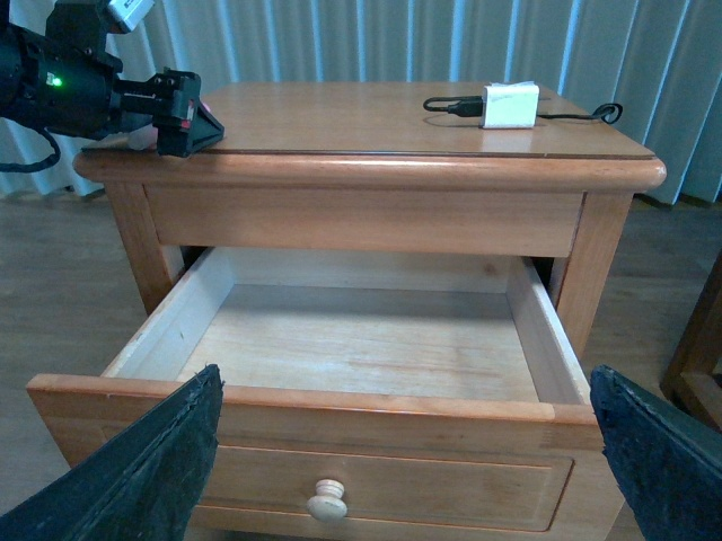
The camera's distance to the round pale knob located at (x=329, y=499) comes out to 0.273 meters.
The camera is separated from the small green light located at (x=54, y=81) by 0.280 meters.
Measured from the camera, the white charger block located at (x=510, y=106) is 0.409 meters away.
